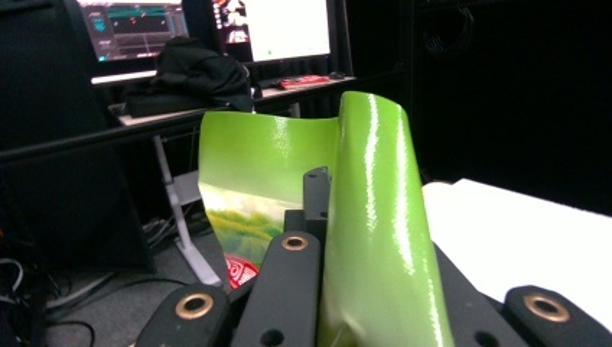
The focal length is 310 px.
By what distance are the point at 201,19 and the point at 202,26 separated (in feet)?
0.095

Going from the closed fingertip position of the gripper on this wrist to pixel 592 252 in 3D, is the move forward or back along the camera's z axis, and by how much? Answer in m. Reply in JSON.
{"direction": "forward", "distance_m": 0.250}

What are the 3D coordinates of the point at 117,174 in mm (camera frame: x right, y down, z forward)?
(-671, 2, 1110)

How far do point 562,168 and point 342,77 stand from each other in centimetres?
90.9

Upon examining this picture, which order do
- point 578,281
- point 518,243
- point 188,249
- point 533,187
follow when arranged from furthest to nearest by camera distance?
point 188,249, point 533,187, point 518,243, point 578,281

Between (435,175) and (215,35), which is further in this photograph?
(435,175)

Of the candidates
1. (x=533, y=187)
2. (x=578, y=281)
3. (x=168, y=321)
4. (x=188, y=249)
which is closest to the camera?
(x=168, y=321)

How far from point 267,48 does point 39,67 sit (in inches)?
35.46

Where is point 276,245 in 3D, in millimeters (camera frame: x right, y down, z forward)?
(-7, 17, 75)

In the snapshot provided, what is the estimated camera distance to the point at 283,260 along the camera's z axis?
0.229 ft

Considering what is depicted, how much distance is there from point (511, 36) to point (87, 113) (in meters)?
1.493

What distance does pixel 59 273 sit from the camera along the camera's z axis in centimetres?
140.8

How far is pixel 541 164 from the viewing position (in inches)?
45.90

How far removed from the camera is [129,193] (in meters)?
1.143

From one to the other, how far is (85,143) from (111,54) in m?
0.558

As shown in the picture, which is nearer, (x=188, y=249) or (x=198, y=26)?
(x=198, y=26)

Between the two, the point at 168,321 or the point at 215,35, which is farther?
the point at 215,35

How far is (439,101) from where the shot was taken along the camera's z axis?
56.51 inches

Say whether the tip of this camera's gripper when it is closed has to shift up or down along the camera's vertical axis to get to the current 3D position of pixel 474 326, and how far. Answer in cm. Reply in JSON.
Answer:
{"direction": "down", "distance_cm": 1.9}

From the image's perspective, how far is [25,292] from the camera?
3.782 ft

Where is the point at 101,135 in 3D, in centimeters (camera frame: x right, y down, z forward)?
(-53.1, -10.0, 80.9)

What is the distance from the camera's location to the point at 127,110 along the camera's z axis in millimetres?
1103

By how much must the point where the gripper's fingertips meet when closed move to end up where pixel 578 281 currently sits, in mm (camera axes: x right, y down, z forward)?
(276, 105, 213)

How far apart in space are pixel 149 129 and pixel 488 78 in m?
1.240

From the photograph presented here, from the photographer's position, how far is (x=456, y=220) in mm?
450

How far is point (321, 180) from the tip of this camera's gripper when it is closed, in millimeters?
7

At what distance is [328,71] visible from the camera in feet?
6.438
